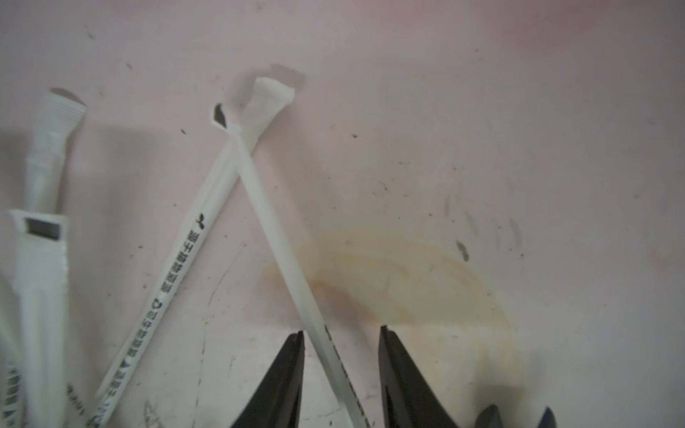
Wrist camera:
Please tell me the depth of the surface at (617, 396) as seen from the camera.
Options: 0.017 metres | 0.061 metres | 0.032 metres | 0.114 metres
0.114 metres
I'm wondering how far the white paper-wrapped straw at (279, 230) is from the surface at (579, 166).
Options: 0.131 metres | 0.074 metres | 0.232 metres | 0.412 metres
0.131 metres
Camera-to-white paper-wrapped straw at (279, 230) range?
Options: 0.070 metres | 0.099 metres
0.099 metres
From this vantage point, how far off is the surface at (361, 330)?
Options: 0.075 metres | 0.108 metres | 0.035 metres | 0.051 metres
0.108 metres
